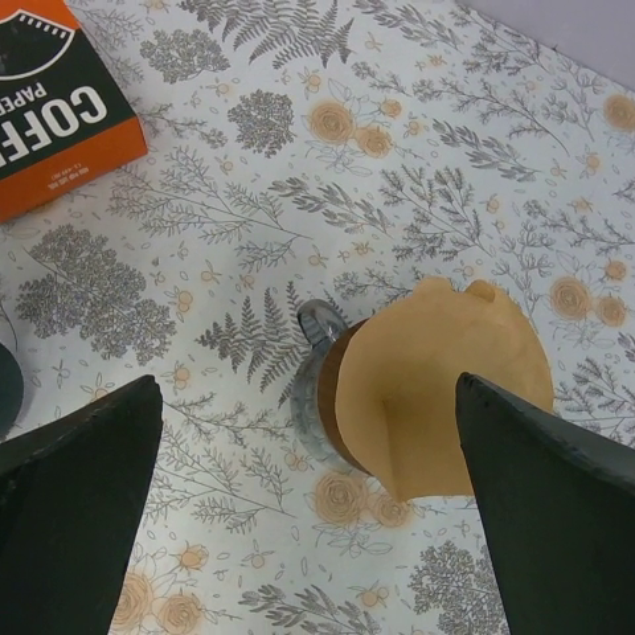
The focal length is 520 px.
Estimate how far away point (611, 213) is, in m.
0.481
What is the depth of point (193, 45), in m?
0.449
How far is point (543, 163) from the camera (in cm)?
48.0
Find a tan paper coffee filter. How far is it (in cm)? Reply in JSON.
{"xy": [405, 360], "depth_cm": 24.3}
